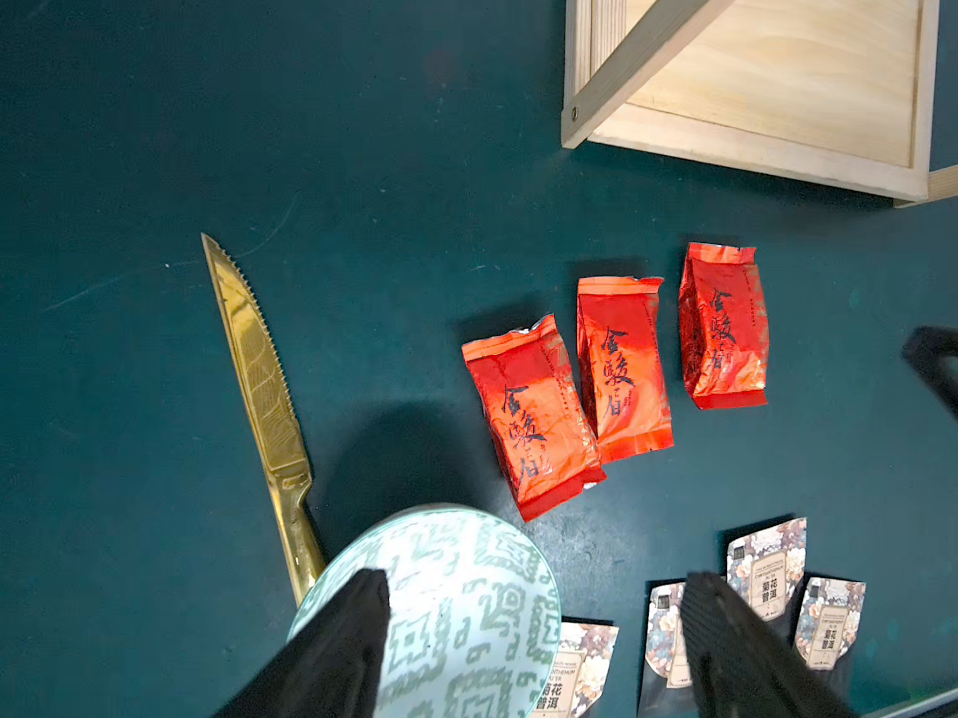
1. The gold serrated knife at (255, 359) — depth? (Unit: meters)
0.203 meters.
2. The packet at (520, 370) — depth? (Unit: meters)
0.226 meters.
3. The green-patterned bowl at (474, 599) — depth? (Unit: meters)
0.233 meters.
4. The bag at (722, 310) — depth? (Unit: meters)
0.268 meters.
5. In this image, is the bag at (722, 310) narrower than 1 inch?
Nope.
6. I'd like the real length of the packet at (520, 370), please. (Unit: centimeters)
9.2 centimeters.
